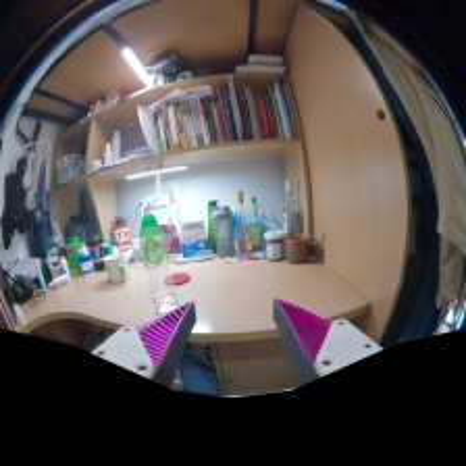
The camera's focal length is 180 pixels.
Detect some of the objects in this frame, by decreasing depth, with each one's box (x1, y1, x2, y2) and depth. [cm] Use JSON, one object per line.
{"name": "green bottle", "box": [250, 198, 262, 250], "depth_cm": 78.8}
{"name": "gray shaker bottle", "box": [210, 206, 233, 258], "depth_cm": 74.3}
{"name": "glass bottle", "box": [283, 181, 302, 235], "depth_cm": 72.6}
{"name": "white jar", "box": [264, 231, 285, 260], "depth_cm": 67.7}
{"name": "brown mug", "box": [285, 235, 320, 264], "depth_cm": 61.8}
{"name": "white cup", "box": [92, 160, 102, 173], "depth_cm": 61.1}
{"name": "book", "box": [275, 77, 291, 139], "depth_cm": 59.8}
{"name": "red round coaster", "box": [164, 273, 191, 285], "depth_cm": 58.2}
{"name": "white cup", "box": [102, 254, 129, 283], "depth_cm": 53.3}
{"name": "clear plastic bottle", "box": [139, 210, 179, 314], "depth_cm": 34.5}

